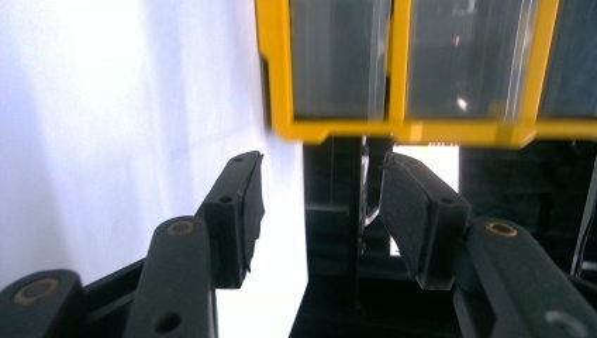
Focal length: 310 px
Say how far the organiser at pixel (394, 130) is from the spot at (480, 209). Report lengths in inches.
Around 73.4 inches
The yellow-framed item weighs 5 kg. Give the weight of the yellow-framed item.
The yellow-framed item weighs 5 kg.
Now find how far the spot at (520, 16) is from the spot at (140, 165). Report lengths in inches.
Around 10.3 inches
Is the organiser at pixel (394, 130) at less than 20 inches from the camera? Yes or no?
Yes
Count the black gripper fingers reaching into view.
Two fingers
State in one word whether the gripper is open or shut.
Open
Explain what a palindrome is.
A palindrome is a word or phrase that reads the same forwards and backwards.
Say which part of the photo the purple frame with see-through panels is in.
The frame is yellow, at the upper right.
